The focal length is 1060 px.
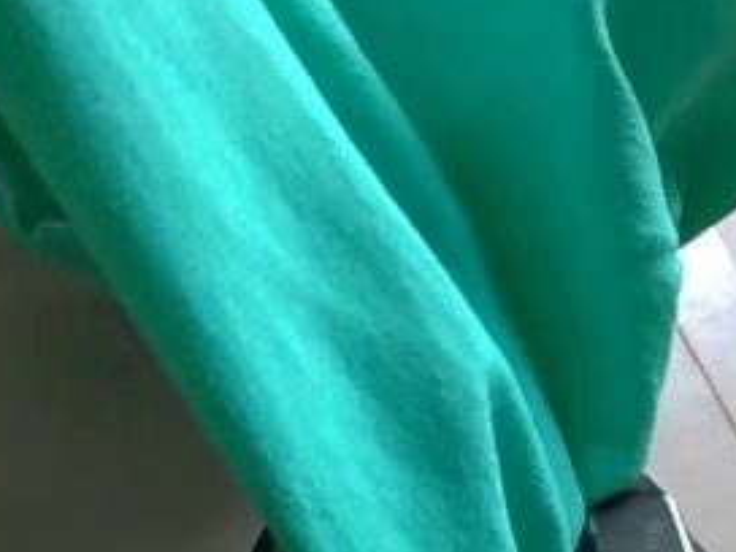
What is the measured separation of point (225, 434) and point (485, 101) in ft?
0.111

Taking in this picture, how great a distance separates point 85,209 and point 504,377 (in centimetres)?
2.9

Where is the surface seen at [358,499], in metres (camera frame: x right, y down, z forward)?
(-0.001, 0.013, 0.063)

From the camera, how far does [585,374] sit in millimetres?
76

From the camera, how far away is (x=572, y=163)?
7.8 cm

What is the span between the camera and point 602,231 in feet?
0.251

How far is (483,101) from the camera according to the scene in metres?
0.080

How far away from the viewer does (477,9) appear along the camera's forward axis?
0.081m

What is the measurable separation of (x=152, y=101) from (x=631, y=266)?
3.5 cm

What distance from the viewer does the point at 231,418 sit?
61 millimetres

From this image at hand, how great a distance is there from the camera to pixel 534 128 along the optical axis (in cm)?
7.9

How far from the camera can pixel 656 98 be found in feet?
0.273

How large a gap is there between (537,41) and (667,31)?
1.1 cm

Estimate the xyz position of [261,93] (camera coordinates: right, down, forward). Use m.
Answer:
(-0.007, -0.012, 0.071)

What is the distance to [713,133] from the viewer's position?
9.1 cm

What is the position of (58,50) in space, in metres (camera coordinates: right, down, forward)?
(-0.018, -0.013, 0.064)

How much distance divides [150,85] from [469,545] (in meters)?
0.034
